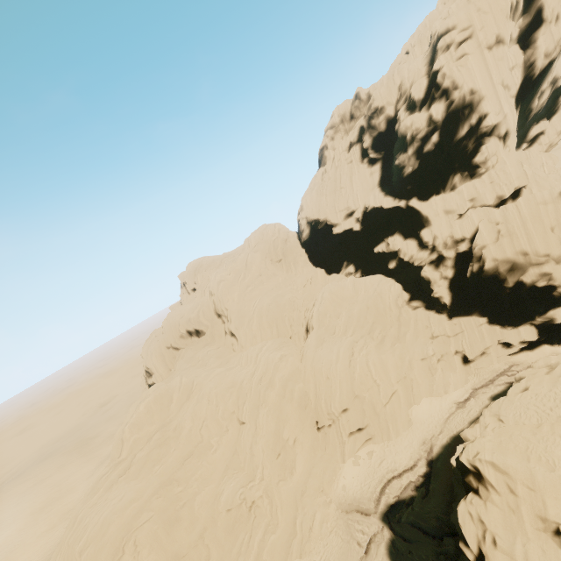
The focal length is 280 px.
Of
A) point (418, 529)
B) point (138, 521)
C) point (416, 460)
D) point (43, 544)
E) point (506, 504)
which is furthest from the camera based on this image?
point (43, 544)

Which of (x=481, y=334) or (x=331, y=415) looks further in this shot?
(x=481, y=334)

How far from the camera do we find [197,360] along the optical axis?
4288 cm

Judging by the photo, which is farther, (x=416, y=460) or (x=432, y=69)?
(x=432, y=69)

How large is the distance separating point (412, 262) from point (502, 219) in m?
11.1

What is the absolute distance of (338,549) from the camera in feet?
77.8

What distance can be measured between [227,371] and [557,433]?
30961 millimetres

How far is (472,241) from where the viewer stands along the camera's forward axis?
1252 inches

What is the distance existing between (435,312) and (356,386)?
1527 cm

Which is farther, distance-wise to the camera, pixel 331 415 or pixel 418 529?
pixel 331 415

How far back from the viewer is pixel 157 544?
76.9 feet

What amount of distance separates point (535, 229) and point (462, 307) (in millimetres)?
11132

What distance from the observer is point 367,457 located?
98.7 feet

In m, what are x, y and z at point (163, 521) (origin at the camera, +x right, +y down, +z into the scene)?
(-10.09, 20.75, 24.19)

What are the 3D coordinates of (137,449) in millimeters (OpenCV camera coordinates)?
(-15448, 18188, 30234)

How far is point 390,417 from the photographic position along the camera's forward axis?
31703 millimetres

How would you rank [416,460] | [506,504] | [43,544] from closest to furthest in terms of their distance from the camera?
[506,504]
[416,460]
[43,544]

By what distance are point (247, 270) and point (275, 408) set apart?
27.3 meters

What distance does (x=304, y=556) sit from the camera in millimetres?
24391

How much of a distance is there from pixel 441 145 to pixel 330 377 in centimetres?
2995

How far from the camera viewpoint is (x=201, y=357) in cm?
4347

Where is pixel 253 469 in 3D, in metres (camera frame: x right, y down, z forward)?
(-2.68, 18.94, 28.12)

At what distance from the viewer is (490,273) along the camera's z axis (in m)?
30.8
